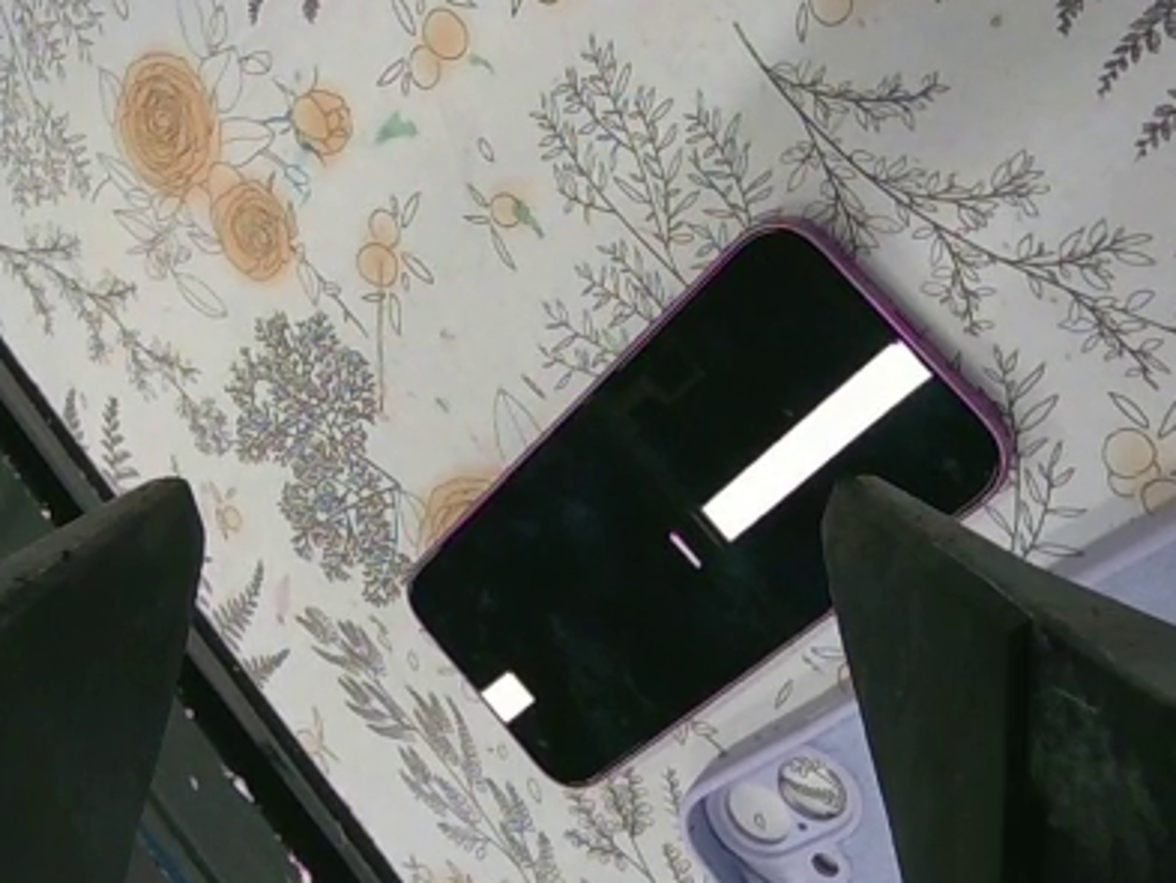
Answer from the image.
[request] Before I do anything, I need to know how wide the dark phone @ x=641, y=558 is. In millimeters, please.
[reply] 70 millimeters, roughly.
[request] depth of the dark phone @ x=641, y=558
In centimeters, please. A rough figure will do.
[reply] I'd estimate 27 centimeters.
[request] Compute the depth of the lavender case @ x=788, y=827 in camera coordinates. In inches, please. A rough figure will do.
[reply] It's about 11 inches away.
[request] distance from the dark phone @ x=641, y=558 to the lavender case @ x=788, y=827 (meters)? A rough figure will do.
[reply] I get 0.07 meters.
